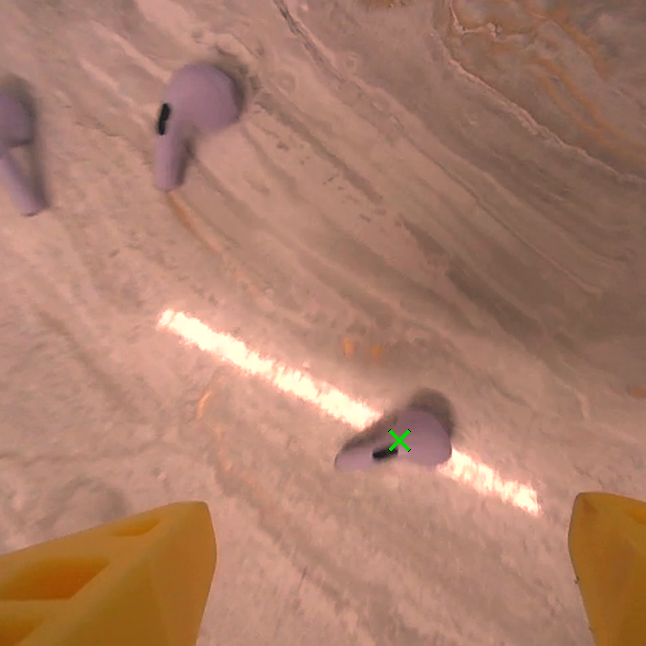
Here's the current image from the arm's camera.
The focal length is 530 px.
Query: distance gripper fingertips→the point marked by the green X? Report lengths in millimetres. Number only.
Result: 41
